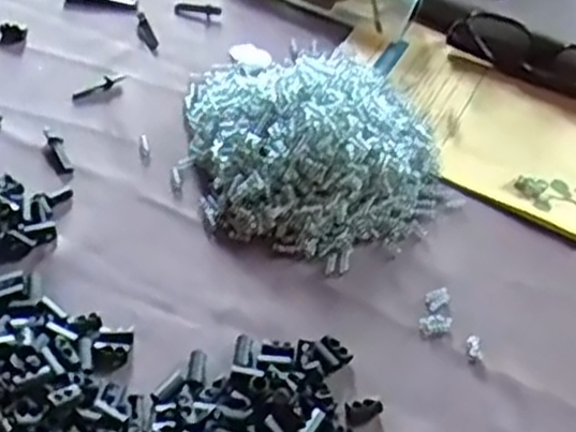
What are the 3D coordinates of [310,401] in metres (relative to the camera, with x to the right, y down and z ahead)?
(0.011, 0.094, 0.415)

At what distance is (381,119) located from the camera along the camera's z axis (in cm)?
52.1

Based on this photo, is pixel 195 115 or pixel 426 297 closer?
pixel 426 297

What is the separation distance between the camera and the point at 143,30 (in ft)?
1.957

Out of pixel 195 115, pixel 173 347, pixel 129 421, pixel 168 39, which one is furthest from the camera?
pixel 168 39

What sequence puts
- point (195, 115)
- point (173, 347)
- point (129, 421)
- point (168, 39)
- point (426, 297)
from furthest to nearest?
1. point (168, 39)
2. point (195, 115)
3. point (426, 297)
4. point (173, 347)
5. point (129, 421)

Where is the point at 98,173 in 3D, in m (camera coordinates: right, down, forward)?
(-0.119, -0.027, 0.505)

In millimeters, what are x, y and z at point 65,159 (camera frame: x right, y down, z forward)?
(-140, -36, 508)

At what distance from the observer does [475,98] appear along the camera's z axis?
598 millimetres

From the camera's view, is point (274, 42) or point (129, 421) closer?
point (129, 421)

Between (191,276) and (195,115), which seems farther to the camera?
(195,115)

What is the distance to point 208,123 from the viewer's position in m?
0.521

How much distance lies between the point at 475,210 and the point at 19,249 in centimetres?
28.1

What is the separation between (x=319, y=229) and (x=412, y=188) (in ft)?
0.241

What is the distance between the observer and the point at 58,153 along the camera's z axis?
0.509 metres

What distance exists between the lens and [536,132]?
57.6 cm

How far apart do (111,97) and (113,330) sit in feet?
0.630

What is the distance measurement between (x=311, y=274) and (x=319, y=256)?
14 millimetres

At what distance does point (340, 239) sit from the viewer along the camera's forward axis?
19.26 inches

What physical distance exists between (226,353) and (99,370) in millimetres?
67

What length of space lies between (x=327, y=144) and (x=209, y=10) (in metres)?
0.193

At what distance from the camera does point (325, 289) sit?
0.472 m

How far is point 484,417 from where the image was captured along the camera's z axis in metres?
0.433
